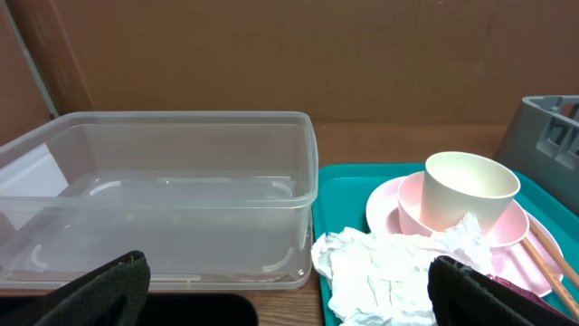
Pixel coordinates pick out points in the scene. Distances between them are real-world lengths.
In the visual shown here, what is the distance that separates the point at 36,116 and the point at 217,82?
0.410 m

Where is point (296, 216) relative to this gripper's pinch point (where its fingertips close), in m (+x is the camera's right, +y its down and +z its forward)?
(0.006, 0.009, 0.145)

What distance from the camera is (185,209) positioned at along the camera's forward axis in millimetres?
230

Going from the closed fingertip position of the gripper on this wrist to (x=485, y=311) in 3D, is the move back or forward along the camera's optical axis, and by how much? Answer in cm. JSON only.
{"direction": "back", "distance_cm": 2.6}

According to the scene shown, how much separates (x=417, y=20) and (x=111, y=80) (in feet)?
1.936

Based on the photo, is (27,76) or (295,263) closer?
(295,263)

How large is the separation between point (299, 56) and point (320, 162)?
21.3 centimetres

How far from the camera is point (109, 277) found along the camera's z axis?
0.075m

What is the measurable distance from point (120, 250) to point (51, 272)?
0.263 ft

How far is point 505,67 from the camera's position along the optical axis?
550 mm

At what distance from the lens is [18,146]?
0.309 metres

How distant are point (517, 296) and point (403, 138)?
513mm

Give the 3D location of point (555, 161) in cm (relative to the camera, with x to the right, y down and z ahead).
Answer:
(34.1, -0.3, 37.5)

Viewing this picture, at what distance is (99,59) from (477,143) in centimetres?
72.9

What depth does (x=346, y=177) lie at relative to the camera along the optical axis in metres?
0.428

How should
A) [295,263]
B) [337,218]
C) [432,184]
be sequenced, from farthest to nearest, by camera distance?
[337,218] > [295,263] > [432,184]

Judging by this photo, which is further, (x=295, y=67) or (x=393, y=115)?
(x=393, y=115)

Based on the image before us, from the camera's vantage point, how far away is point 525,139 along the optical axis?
0.420m

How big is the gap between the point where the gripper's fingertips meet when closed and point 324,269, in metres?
0.179

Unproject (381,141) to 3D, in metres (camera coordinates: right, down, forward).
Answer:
(0.166, -0.040, 0.536)

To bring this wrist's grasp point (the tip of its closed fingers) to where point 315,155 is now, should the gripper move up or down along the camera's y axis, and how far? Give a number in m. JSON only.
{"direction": "up", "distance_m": 0.042}

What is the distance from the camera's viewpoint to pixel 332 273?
10.02 inches

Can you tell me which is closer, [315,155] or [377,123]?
[315,155]

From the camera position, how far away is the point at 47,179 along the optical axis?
0.340 m

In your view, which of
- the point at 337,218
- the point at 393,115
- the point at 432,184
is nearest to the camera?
the point at 432,184

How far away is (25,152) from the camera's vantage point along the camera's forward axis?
31.6 centimetres

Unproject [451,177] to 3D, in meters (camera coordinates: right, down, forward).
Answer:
(0.165, 0.014, 0.299)
